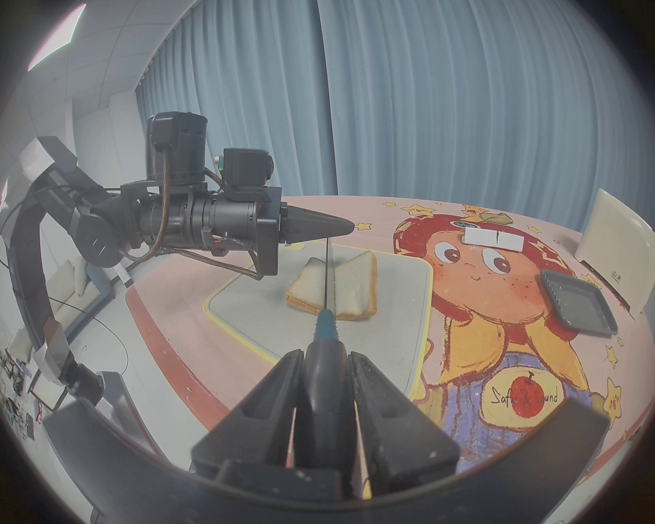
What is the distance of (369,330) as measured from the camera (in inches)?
6.15

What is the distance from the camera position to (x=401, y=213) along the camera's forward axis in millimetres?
387

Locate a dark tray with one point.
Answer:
[579,303]

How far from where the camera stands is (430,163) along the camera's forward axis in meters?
0.768

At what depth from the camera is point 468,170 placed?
0.691 meters

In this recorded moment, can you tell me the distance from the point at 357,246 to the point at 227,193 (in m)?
0.208

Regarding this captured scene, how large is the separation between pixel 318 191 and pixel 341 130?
0.387 m

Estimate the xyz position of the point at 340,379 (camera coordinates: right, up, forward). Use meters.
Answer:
(0.006, -0.050, 0.066)

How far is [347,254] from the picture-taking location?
26.6 centimetres

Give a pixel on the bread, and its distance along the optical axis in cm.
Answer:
(352, 283), 18.4 cm

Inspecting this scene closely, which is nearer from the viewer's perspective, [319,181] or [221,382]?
[221,382]

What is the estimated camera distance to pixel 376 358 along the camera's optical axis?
13.3 cm

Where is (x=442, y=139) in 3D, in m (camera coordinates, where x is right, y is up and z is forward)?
(0.574, 0.603, 0.677)

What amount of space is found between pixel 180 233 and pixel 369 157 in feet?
3.175

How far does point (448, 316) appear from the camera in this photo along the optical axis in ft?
0.509

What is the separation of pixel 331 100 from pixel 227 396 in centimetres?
112.8

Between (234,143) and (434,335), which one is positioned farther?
(234,143)

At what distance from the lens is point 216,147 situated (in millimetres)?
1193

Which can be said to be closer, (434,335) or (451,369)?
(451,369)

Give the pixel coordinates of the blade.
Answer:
(329, 279)
